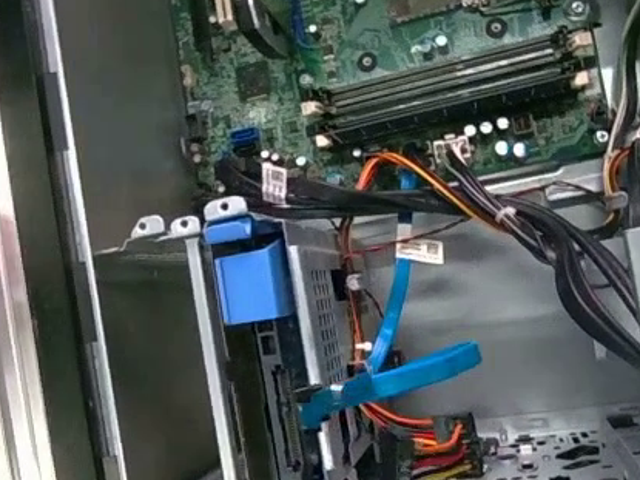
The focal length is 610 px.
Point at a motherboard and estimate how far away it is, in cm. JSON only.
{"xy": [350, 30], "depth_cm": 36.7}
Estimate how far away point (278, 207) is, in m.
0.317
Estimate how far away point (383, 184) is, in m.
0.344
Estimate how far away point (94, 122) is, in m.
0.289
